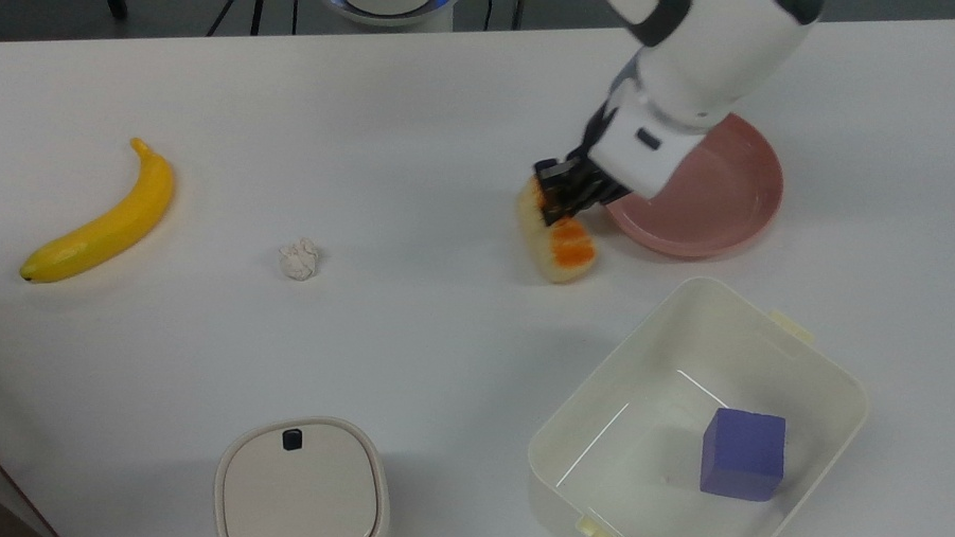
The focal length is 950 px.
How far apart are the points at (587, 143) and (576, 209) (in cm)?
11.2
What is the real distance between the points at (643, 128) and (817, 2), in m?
0.15
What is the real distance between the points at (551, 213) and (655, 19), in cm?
26.8
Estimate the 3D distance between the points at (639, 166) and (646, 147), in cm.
1.6
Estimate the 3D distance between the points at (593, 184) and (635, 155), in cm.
12.3
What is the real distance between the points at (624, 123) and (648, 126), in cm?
1.9
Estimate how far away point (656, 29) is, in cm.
69.8
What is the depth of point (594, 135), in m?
0.81
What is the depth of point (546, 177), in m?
0.85
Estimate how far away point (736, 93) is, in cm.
70.7
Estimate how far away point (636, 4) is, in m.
0.69
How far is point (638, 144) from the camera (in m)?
0.74
